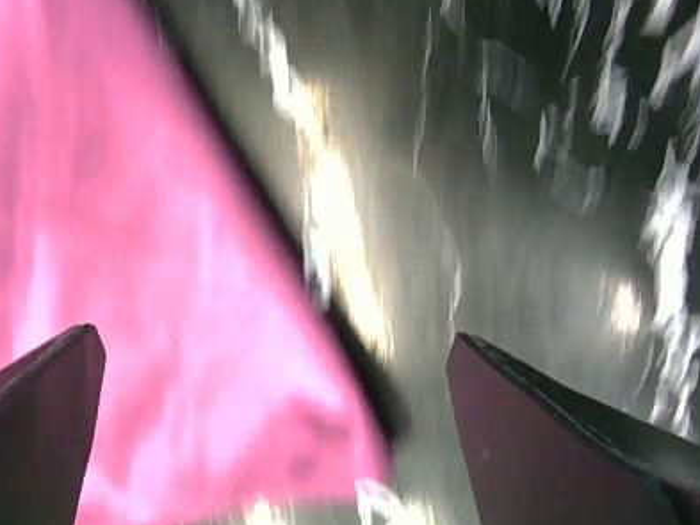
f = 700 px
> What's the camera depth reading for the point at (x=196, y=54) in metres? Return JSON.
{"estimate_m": 0.219}
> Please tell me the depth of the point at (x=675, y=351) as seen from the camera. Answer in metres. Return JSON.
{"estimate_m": 0.209}
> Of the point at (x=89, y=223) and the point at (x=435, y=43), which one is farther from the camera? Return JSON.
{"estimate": "point at (x=89, y=223)"}
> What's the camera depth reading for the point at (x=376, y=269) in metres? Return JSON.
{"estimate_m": 0.229}
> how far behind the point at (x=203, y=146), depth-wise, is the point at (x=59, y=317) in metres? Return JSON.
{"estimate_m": 0.052}
